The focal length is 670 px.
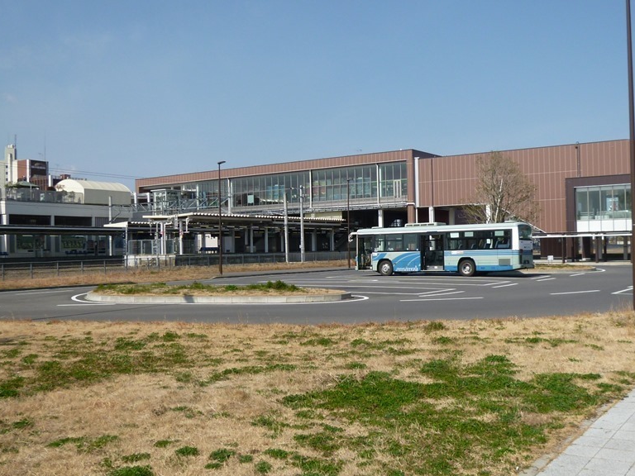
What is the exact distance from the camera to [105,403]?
7.86 meters

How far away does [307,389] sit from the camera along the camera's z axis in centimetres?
850

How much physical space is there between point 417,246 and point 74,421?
110 feet

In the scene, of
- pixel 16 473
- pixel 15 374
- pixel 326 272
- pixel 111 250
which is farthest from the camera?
pixel 111 250

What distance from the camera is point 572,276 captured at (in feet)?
126

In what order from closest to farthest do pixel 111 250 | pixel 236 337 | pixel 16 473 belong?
1. pixel 16 473
2. pixel 236 337
3. pixel 111 250

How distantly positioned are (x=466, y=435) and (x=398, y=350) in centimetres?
517

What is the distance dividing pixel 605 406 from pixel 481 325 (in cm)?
735

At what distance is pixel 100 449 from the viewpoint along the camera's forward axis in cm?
606

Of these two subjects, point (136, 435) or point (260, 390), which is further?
point (260, 390)

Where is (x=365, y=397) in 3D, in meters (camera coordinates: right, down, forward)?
(0.57, 1.89, 7.98)

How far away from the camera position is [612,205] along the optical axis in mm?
63185

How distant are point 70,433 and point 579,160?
223ft

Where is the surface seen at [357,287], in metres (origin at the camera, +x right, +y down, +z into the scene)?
(1.89, 2.35, 31.54)

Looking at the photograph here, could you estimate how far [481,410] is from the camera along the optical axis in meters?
7.24

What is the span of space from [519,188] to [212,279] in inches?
1170

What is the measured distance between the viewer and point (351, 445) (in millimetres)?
6086

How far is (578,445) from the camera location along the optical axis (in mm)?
5994

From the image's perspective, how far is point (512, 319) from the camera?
16001 millimetres

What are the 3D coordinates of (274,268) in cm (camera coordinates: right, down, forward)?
(-335, 245, 5343)

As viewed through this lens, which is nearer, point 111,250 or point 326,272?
point 326,272

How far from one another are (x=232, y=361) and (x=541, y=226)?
6237 cm

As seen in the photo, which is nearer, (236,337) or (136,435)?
(136,435)
